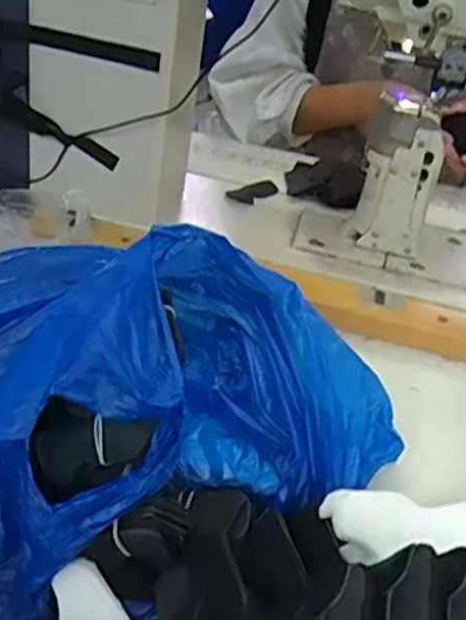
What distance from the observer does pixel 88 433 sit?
0.509 m

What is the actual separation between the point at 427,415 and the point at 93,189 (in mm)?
411

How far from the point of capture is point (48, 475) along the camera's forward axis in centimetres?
52.1

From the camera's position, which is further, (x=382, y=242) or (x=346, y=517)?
(x=382, y=242)

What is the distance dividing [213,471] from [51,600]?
152 millimetres

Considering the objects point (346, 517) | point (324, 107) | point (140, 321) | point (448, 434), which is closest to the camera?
point (346, 517)

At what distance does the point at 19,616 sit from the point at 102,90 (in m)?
0.469

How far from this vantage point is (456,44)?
588 millimetres

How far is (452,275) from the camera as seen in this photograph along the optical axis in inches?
29.37

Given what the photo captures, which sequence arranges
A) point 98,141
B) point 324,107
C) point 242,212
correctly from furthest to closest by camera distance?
point 324,107 → point 242,212 → point 98,141

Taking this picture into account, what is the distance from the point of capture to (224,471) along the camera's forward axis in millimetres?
557

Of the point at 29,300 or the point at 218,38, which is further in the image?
the point at 218,38

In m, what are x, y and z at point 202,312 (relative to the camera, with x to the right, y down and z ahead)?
(-0.030, 0.001, 0.651)

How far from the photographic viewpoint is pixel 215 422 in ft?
1.939

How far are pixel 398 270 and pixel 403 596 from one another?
1.385 feet

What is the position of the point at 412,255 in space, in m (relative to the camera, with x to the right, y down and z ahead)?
(0.195, -0.061, 0.748)

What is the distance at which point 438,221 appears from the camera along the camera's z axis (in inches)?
33.33

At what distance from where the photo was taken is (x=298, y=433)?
0.563m

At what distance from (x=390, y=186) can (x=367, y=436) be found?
0.284 m

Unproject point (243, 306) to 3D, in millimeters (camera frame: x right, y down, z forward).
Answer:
(9, -5, 641)

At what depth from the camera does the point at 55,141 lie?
70.3 centimetres

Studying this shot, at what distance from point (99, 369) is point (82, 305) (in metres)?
0.067
